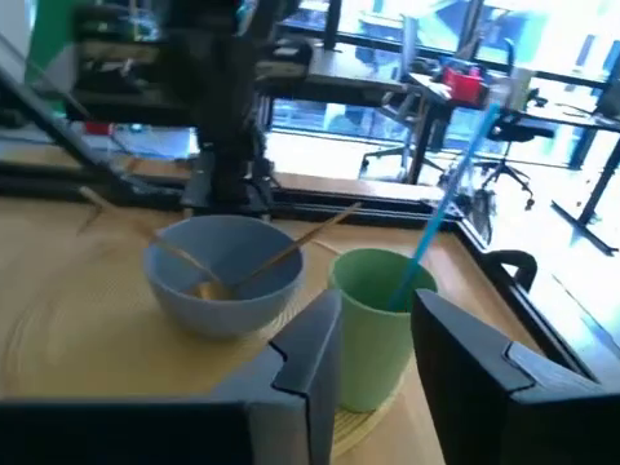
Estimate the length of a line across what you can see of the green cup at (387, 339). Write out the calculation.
Actual size ~ 11.4 cm
Endpoints: (379, 250), (392, 389)
Size in the image = sqrt((392 - 379)**2 + (389 - 250)**2) = 140 px
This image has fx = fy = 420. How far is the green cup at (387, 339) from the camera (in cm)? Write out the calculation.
Depth = focal length * actual size / size in the image = 420 * 11.4 / 140 = 34.2 cm
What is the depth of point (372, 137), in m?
3.619
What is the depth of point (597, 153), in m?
3.889
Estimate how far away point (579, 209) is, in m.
3.361
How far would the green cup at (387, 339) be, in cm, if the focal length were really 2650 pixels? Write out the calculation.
Depth = focal length * actual size / size in the image = 2650 * 11.4 / 140 = 215.8 cm
